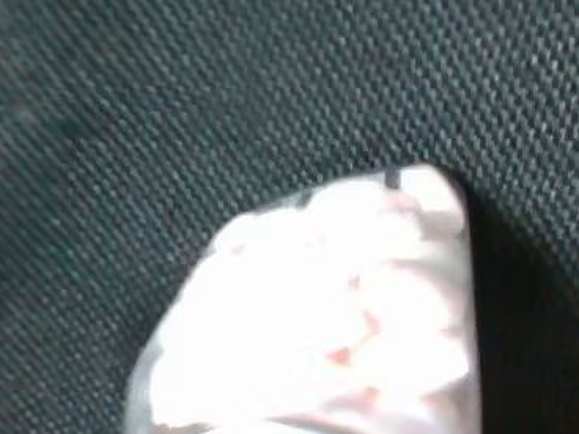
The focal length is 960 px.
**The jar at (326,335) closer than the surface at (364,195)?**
yes

